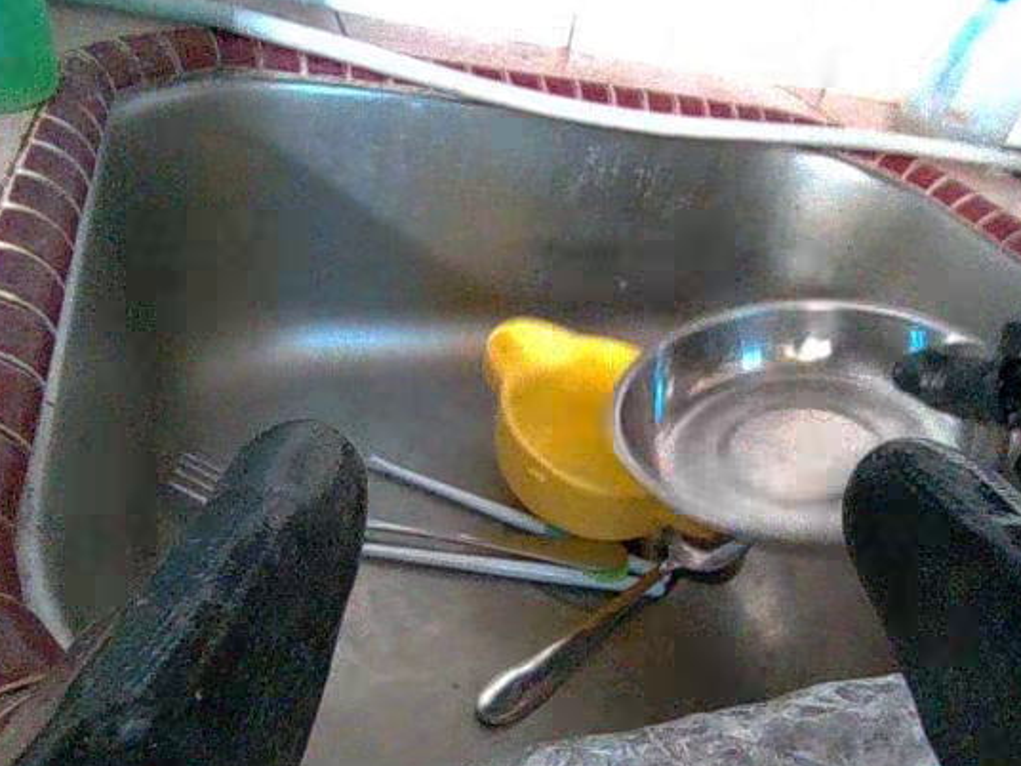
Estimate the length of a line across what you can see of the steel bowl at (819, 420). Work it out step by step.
Actual size ~ 13.0 cm
Endpoints: (614, 430), (949, 415)
Apparent size = sqrt((949 - 614)**2 + (430 - 415)**2) = 335 px
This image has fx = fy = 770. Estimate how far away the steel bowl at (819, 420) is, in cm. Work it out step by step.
Depth = focal length * actual size / apparent size = 770 * 13.0 / 335 = 29.9 cm
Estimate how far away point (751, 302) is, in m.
0.476
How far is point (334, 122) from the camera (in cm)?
33.5
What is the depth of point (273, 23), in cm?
31.6
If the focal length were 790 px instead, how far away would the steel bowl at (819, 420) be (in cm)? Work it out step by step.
Depth = focal length * actual size / apparent size = 790 * 13.0 / 335 = 30.7 cm
